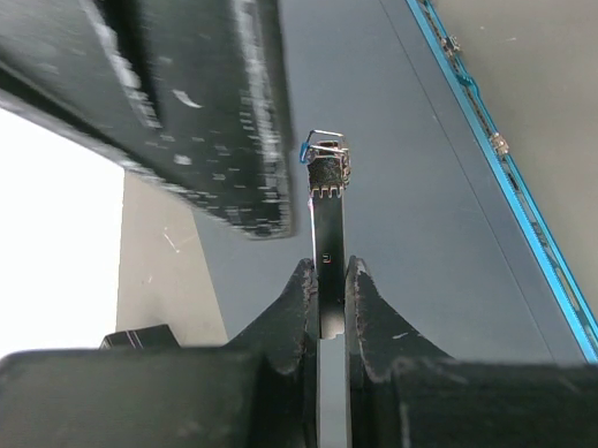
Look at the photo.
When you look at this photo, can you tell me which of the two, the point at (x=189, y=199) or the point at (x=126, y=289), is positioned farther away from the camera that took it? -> The point at (x=126, y=289)
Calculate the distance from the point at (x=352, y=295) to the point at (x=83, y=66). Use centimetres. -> Approximately 7.4 centimeters
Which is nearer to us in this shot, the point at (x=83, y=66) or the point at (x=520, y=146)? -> The point at (x=83, y=66)
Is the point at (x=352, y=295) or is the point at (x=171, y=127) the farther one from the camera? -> The point at (x=352, y=295)
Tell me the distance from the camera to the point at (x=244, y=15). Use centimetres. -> Approximately 6.9 centimeters
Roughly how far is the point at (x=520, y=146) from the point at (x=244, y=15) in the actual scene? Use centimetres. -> Approximately 26.2 centimeters
